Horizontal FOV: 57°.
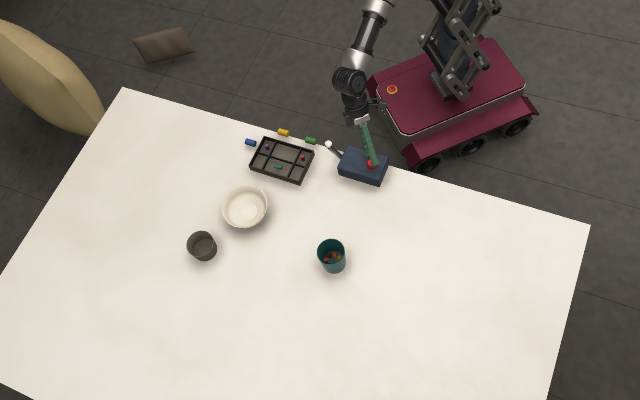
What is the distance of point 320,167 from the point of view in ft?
6.158

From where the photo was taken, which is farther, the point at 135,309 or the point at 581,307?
the point at 581,307

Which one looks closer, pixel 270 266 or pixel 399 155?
pixel 270 266

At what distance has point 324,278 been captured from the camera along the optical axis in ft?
5.618

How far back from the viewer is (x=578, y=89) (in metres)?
2.852

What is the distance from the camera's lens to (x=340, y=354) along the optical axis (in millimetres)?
1610

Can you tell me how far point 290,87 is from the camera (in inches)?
121.82

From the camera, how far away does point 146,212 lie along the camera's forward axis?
1892 mm

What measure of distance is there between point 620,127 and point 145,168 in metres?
2.145

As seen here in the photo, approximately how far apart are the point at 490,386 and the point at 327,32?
7.365ft

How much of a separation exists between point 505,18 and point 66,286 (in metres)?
2.509

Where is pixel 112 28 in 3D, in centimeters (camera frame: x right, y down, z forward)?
(-122.7, -101.4, 346.1)

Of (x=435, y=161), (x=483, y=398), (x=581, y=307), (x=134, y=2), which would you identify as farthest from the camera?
(x=134, y=2)

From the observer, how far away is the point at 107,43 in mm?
3413

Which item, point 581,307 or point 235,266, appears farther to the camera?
point 581,307

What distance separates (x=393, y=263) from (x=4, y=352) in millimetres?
1188

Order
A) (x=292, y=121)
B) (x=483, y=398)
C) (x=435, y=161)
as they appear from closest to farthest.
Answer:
1. (x=483, y=398)
2. (x=435, y=161)
3. (x=292, y=121)

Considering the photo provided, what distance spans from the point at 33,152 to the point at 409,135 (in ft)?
6.598

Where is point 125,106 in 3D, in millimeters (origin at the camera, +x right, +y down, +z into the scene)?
(-696, -335, 2095)

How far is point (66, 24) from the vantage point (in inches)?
138.89

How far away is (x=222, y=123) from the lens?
200.5 cm

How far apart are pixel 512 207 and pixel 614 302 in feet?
3.286

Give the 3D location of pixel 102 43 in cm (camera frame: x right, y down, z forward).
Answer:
(-127.1, -91.4, 341.9)
